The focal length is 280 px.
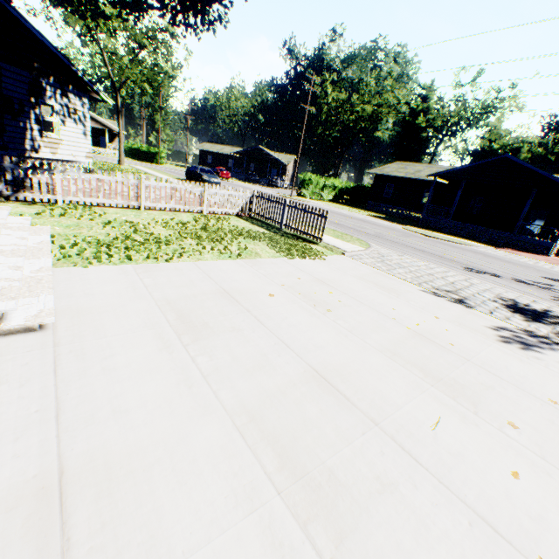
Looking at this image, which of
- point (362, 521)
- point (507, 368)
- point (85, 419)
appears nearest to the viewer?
point (362, 521)

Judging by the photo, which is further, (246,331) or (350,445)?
(246,331)

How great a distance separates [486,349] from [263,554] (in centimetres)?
483

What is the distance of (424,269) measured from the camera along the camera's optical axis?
9.45 m

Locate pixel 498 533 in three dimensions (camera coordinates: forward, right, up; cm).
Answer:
(207, 162, -188)

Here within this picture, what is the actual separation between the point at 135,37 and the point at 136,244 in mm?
35402

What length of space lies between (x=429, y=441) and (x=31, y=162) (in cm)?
1190

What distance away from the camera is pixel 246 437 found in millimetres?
2451

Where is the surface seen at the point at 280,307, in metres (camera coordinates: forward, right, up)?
(4.96, 0.02, -0.50)

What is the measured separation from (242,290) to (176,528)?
3865 mm

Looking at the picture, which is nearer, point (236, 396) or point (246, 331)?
point (236, 396)

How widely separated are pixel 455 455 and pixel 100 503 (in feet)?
9.73

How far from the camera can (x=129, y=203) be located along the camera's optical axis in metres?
10.5

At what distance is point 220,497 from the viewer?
1.97 metres

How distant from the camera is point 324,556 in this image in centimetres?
176

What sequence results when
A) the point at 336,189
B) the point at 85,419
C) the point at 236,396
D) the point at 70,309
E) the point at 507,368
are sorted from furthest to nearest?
the point at 336,189 → the point at 507,368 → the point at 70,309 → the point at 236,396 → the point at 85,419

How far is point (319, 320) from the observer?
4.78 metres

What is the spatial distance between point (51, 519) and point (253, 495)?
125cm

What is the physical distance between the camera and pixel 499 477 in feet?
8.25

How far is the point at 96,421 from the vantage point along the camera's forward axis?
2344 millimetres

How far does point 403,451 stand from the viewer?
8.52ft

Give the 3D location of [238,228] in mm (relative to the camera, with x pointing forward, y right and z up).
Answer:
(10820, -1572, 1978)

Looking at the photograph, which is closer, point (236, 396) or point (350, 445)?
point (350, 445)
